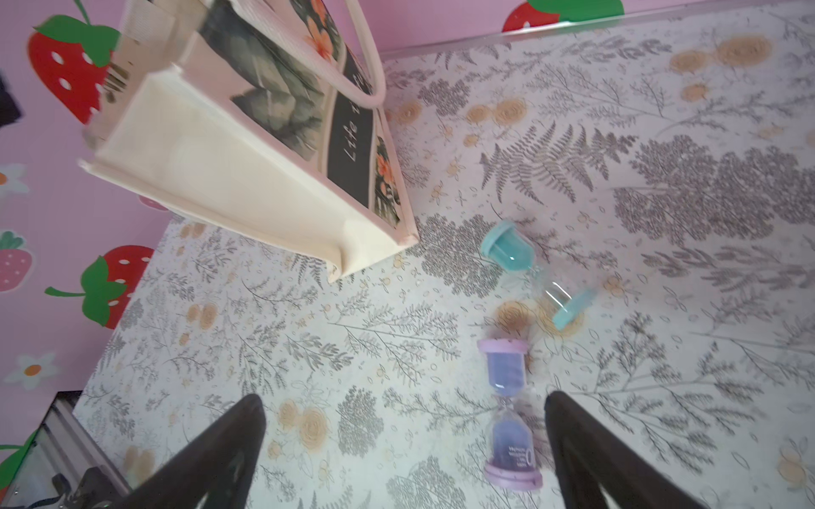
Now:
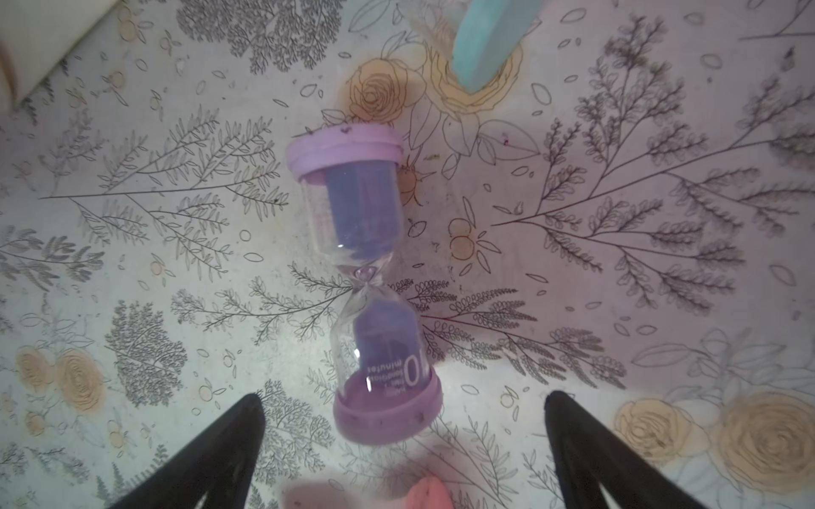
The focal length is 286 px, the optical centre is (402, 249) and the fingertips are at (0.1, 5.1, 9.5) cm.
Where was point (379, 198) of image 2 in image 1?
[517, 369]
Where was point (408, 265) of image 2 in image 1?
[522, 404]
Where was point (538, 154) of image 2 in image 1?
[594, 362]
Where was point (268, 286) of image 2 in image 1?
[441, 397]
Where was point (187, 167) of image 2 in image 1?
[410, 326]
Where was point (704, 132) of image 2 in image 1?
[679, 371]
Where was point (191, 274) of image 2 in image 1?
[398, 380]
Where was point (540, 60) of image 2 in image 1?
[592, 319]
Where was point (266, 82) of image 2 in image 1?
[458, 298]
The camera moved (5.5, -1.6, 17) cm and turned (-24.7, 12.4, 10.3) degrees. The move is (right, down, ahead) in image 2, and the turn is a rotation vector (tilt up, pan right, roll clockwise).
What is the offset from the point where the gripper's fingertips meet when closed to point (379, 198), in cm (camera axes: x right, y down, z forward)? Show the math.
In image 1: (517, 369)
Lens distortion: small
Without the rotation = (517, 369) rotated by (24.7, -12.4, -10.3) degrees = (451, 222)
Disparity in x = 451 − 379 = 72 px
Pixels from centre = 451 − 402 = 49 px
Depth = (focal length × move right − pixels from centre × move ahead) / disparity = (286 × 5.5 − 49 × 17) / 72 = (1573 − 833) / 72 = 740 / 72 = 10.3 cm
Right of the camera = (x − centre x) × depth / focal length = (379 − 402) × 10.3 / 286 = -0.8 cm
Down from the camera = (y − centre y) × depth / focal length = (198 − 249) × 10.3 / 286 = -1.8 cm
Offset = (right, down, depth) − fingertips = (-0.8, -1.8, 10.3) − (0.1, 5.1, 9.5) = (-0.9, -6.9, 0.8) cm
Between the fingers? no
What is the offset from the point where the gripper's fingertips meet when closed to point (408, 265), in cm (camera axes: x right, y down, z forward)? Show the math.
In image 1: (522, 404)
Lens distortion: small
Without the rotation = (522, 404) rotated by (24.7, -12.4, -10.3) degrees = (456, 249)
Disparity in x = 456 − 408 = 48 px
Pixels from centre = 456 − 402 = 54 px
Depth = (focal length × move right − pixels from centre × move ahead) / disparity = (286 × 5.5 − 54 × 17) / 48 = (1573 − 918) / 48 = 655 / 48 = 13.6 cm
Right of the camera = (x − centre x) × depth / focal length = (408 − 402) × 13.6 / 286 = 0.3 cm
Down from the camera = (y − centre y) × depth / focal length = (265 − 249) × 13.6 / 286 = 0.8 cm
Offset = (right, down, depth) − fingertips = (0.3, 0.8, 13.6) − (0.1, 5.1, 9.5) = (0.2, -4.3, 4.1) cm
Between the fingers? no
